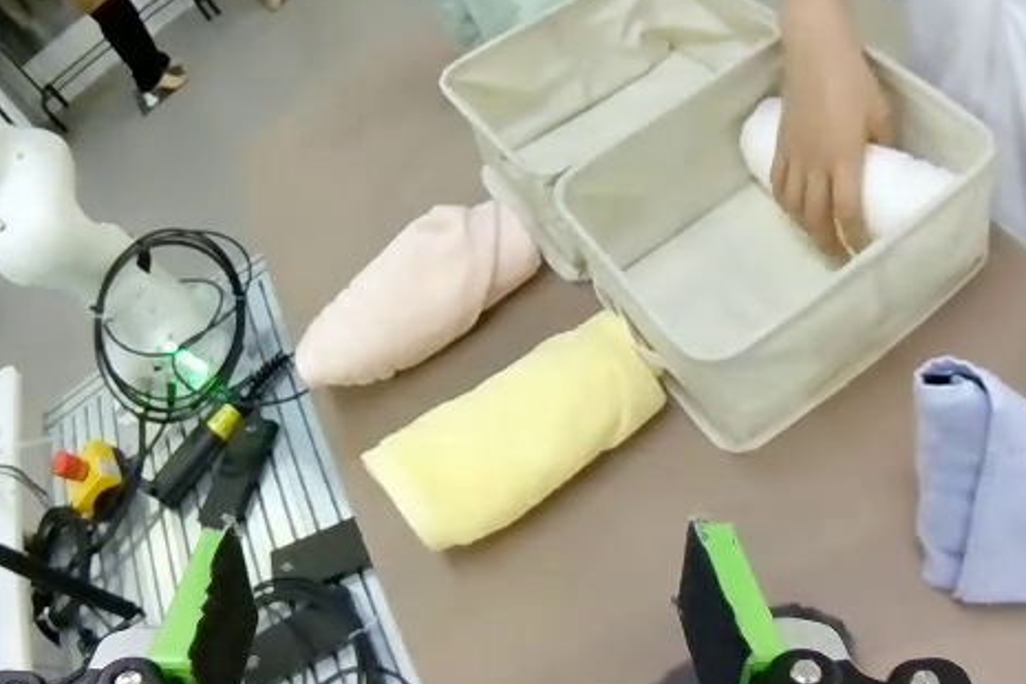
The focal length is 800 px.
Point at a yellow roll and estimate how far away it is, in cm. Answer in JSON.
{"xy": [488, 453], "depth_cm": 57.4}
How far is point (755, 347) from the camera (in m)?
0.472
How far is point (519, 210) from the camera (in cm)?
77.9
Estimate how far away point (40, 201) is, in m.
0.824
